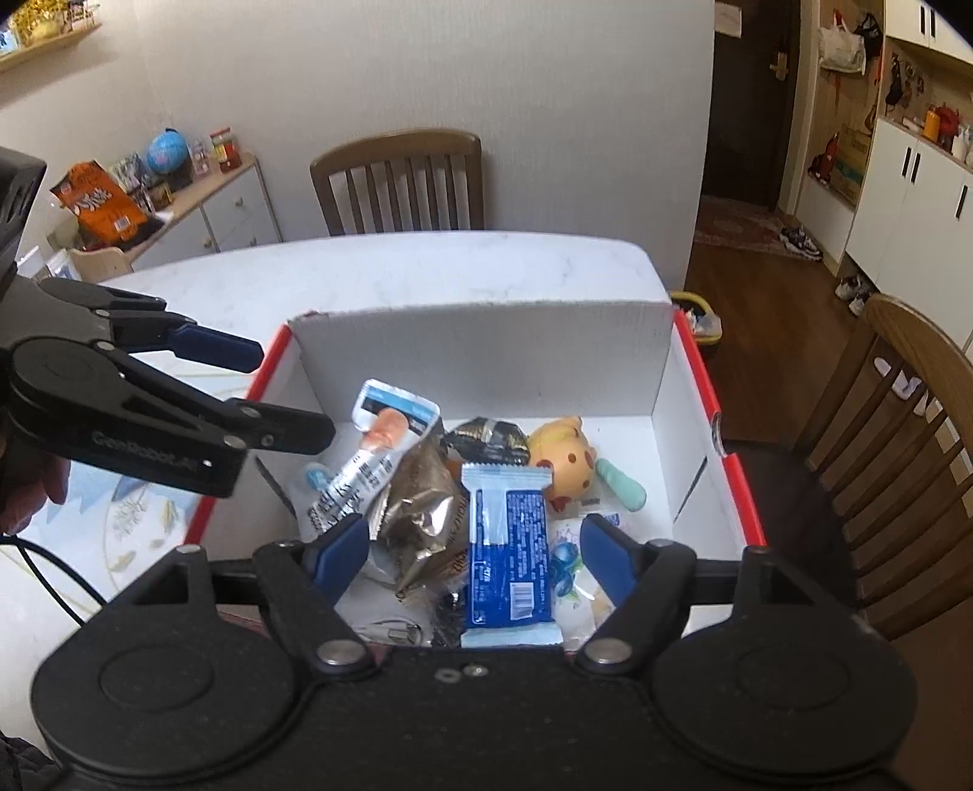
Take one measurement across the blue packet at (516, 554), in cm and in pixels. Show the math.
Actual size ≈ 4.1 cm
Endpoints: (469, 554), (548, 554)
Size in pixels = 548 − 469 = 79 px
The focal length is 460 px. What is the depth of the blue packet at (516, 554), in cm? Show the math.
Depth = focal length × actual size ÷ size in pixels = 460 × 4.1 ÷ 79 = 23.9 cm
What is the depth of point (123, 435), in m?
0.099
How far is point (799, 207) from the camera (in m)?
2.049
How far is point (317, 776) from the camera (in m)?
0.034
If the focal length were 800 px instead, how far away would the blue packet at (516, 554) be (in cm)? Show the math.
Depth = focal length × actual size ÷ size in pixels = 800 × 4.1 ÷ 79 = 41.5 cm
